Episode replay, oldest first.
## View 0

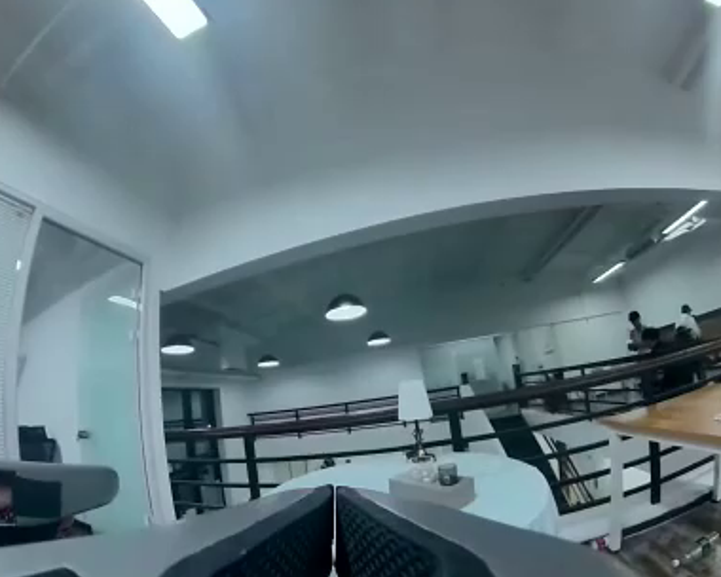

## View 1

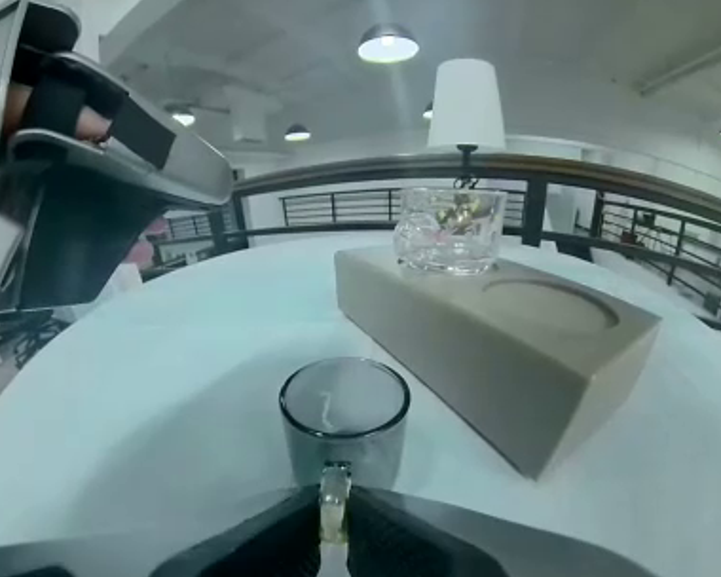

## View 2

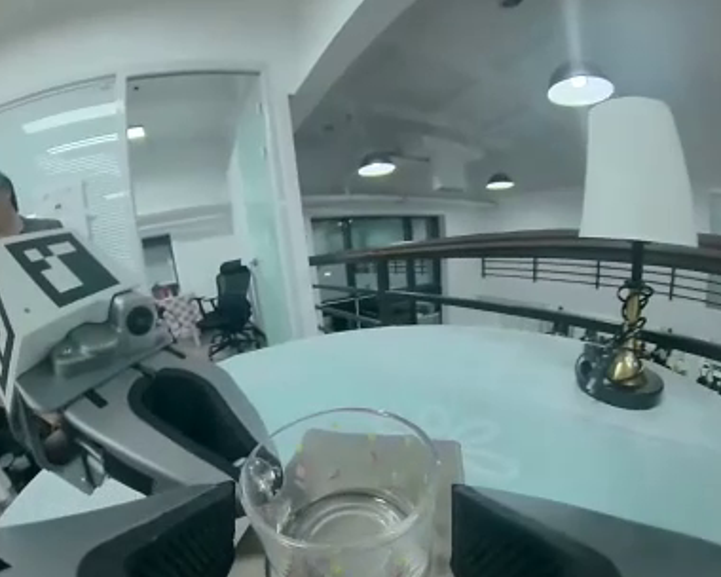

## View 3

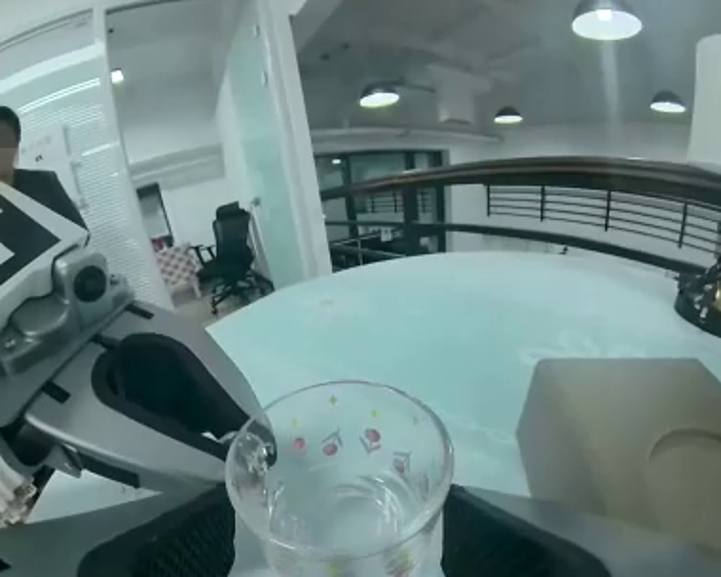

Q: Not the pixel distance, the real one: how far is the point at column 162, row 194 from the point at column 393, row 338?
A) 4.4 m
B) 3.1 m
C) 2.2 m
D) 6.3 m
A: A
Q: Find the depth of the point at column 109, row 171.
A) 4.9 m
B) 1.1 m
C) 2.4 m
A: B
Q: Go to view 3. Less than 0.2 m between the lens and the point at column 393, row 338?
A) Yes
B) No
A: B
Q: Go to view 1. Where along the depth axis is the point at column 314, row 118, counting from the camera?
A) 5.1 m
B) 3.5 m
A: A
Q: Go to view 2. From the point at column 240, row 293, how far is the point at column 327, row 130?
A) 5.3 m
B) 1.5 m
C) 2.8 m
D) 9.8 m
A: C
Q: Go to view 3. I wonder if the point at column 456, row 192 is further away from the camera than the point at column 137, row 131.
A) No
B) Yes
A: B
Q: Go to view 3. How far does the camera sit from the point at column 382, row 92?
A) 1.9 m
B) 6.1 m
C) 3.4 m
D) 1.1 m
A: C
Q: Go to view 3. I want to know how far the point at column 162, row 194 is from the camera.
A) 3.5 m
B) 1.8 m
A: A
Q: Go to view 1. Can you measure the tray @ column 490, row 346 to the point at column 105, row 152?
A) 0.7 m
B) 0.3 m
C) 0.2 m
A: C
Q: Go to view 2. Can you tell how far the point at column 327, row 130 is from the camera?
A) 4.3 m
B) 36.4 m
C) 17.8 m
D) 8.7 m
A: A
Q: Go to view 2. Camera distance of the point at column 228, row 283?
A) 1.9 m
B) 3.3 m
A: B
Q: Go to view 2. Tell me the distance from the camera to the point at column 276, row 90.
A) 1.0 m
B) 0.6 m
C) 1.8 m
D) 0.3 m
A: C
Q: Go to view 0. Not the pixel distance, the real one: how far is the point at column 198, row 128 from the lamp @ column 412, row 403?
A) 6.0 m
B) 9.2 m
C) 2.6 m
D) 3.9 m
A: C
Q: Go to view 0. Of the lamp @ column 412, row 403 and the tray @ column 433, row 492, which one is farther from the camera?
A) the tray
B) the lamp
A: B
